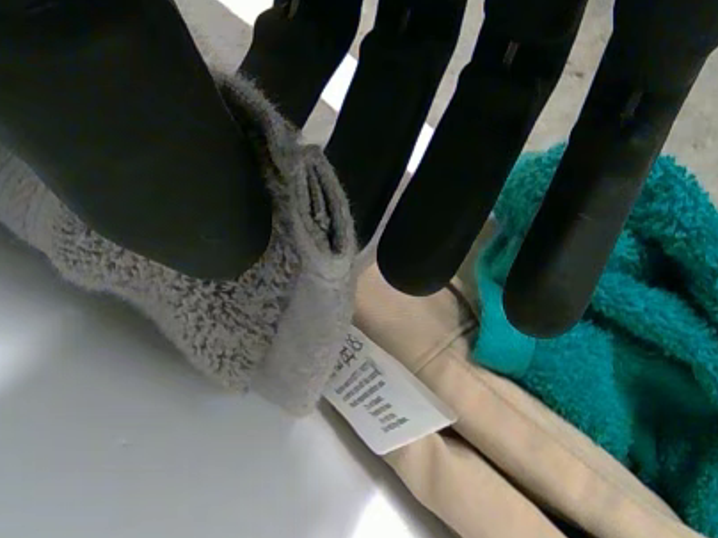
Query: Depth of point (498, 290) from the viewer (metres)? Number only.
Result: 0.23
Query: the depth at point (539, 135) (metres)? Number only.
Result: 0.60
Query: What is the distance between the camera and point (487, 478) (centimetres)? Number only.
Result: 21
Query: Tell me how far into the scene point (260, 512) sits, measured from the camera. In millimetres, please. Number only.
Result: 196
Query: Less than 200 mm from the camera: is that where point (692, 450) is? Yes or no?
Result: No.
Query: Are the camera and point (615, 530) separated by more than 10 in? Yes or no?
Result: No.
